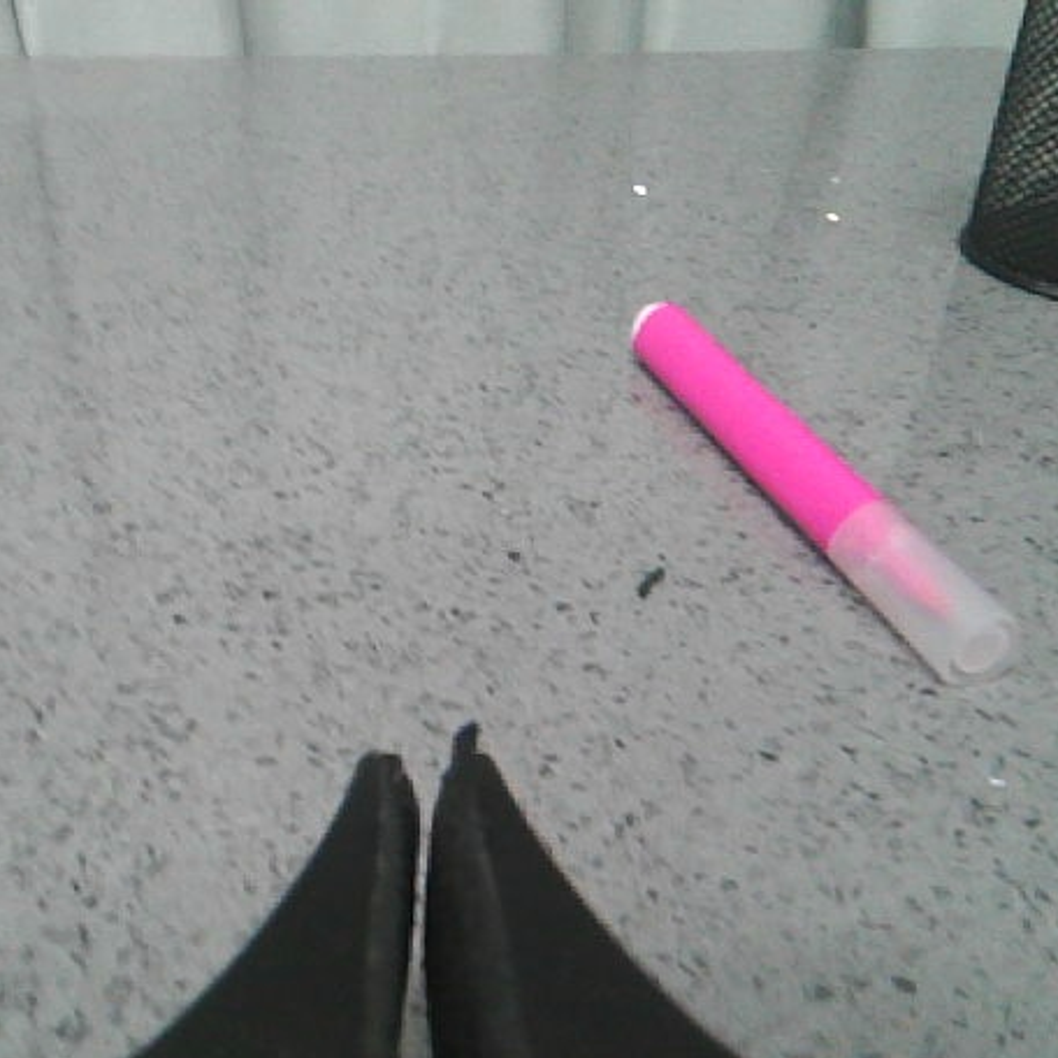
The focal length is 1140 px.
(1) what depth is the slim magenta-pink pen at
A: 11 cm
B: 19 cm
Solution: B
